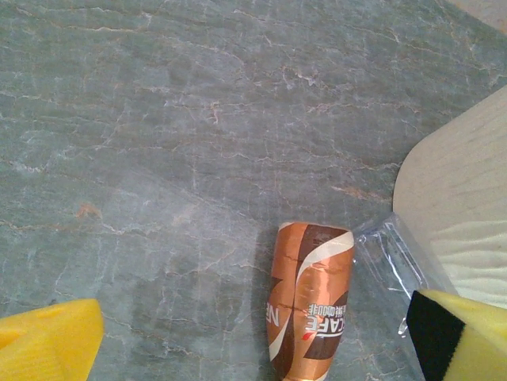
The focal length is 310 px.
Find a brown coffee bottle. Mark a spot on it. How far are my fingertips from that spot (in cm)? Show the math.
Where the fingertips would meet: pixel (253, 306), depth ≈ 9.4 cm
Brown coffee bottle: pixel (311, 302), depth ≈ 21.4 cm
Ahead = object depth - fingertip depth = 21.4 - 9.4 = 12.0 cm
Right of the fingertips ≈ 4.2 cm
Down from the fingertips ≈ 4.1 cm
Straight-line distance = √(ahead² + right² + down²) = √(12.0² + 4.2² + 4.1²) = 13.4 cm
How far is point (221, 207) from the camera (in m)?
0.27
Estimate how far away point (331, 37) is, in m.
0.35
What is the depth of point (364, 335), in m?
0.27
